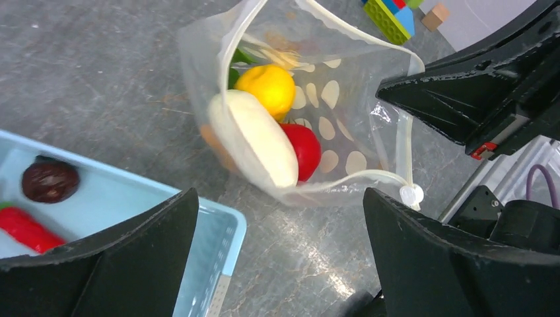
If you cut out the red chili at (20, 226) and the red apple at (304, 141) and pasted them in a row reversing their left-to-right order, which would be leftmost, the red chili at (20, 226) or the red apple at (304, 141)? the red apple
If this photo were mirrored top-to-bottom, would the red chili at (20, 226) appear on the left or right of the yellow round fruit at (267, 80)? left
If the hand sits mid-frame, which side of it, right or left, has less room to spare because of the light-blue basket at (115, 195)? left
